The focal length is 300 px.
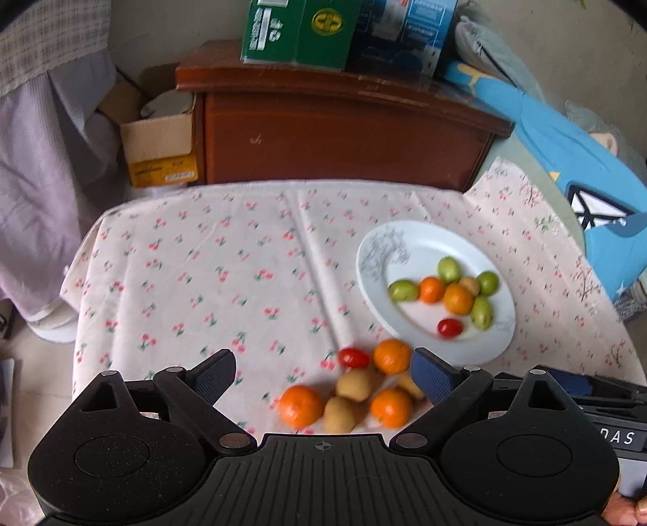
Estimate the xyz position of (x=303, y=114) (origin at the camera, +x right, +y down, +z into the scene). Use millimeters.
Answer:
(-25, -201, 329)

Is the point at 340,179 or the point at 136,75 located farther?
the point at 136,75

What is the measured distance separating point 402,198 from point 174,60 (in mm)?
615

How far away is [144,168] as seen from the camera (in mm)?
440

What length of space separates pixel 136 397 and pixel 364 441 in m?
0.071

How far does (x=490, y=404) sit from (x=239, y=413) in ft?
0.608

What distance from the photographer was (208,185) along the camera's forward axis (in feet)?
1.188

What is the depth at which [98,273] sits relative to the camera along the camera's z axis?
0.839 ft

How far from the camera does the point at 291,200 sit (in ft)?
1.258

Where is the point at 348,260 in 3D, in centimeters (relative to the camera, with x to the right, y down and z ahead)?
(2.7, -2.1, 33.4)

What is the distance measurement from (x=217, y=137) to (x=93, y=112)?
0.818 ft

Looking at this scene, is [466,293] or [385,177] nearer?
[466,293]

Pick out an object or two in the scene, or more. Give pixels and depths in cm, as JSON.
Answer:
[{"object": "cloth", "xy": [201, 283], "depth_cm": 27.9}, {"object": "plate", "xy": [404, 243], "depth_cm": 36.5}]

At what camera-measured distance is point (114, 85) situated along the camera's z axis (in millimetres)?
384

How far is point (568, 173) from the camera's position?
1.009 feet

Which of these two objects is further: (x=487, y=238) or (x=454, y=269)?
(x=487, y=238)

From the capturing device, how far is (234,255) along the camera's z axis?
1.017ft

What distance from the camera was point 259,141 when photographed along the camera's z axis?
1.128 ft
